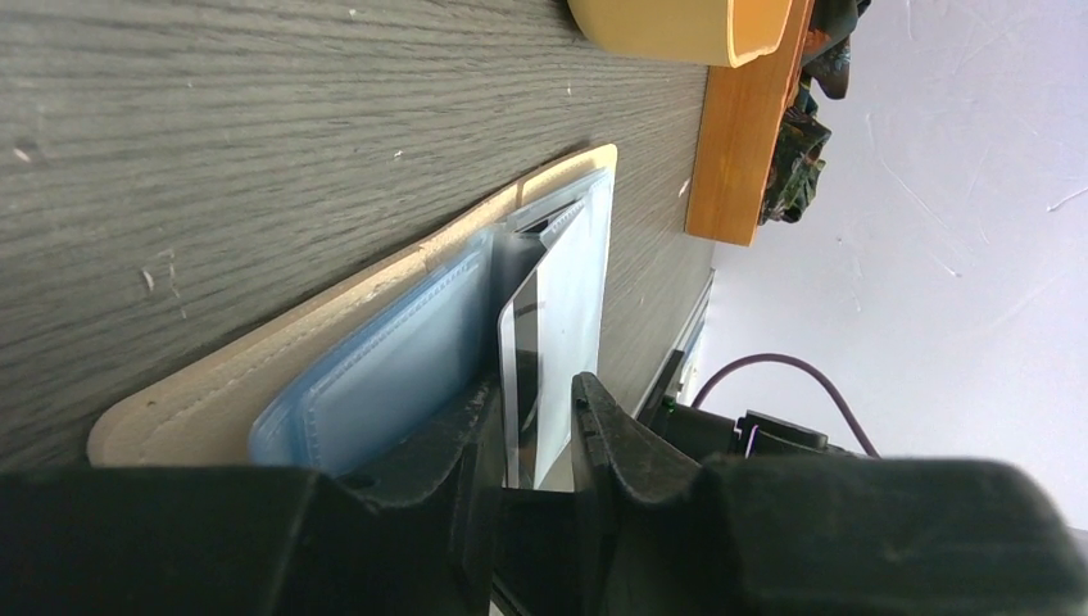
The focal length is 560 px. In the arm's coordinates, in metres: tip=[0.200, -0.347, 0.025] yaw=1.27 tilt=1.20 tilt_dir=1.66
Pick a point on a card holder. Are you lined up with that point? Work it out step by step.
Card holder: pixel (257, 366)
Spot straight below the gripper: (534, 378)
Error right in the image ≈ -0.068 m
Error up in the image ≈ 0.043 m
Image right, in the arm's axes = (cos(yaw), sin(yaw)) = (cos(1.27), sin(1.27)) = (0.296, 0.955)
Image up, in the arm's axes = (-sin(yaw), cos(yaw)) = (-0.955, 0.296)
Move = error right × image right + error up × image up = -0.068 × (0.296, 0.955) + 0.043 × (-0.955, 0.296) = (-0.061, -0.052) m
Target = tip + move = (0.200, -0.347) + (-0.061, -0.052) = (0.139, -0.399) m
Distance to move = √((-0.061)² + (-0.052)²) = 0.080 m
Lined up (within 0.02 m)? 0.080 ≥ 0.02, so no
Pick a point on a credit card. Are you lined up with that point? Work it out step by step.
Credit card: pixel (520, 347)
Spot straight below the gripper: (534, 378)
Error right in the image ≈ -0.011 m
Error up in the image ≈ 0.016 m
Image right, in the arm's axes = (cos(yaw), sin(yaw)) = (cos(1.27), sin(1.27)) = (0.296, 0.955)
Image up, in the arm's axes = (-sin(yaw), cos(yaw)) = (-0.955, 0.296)
Move = error right × image right + error up × image up = -0.011 × (0.296, 0.955) + 0.016 × (-0.955, 0.296) = (-0.019, -0.006) m
Target = tip + move = (0.200, -0.347) + (-0.019, -0.006) = (0.181, -0.353) m
Distance to move = √((-0.019)² + (-0.006)²) = 0.01992 m
Lined up (within 0.02 m)? 0.01992 < 0.02, so yes
